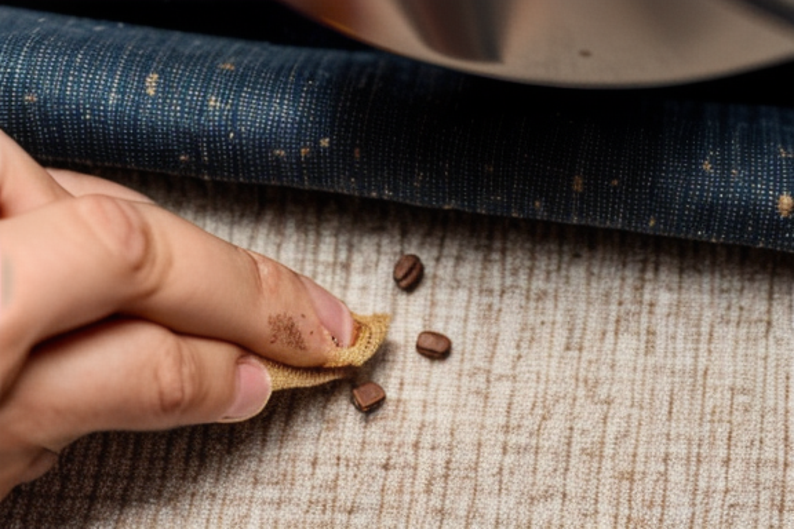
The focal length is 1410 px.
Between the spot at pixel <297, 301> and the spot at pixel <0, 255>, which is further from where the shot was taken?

The spot at pixel <297, 301>.

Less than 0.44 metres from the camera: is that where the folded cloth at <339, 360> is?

Yes.

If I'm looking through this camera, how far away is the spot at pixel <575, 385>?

0.295 metres.

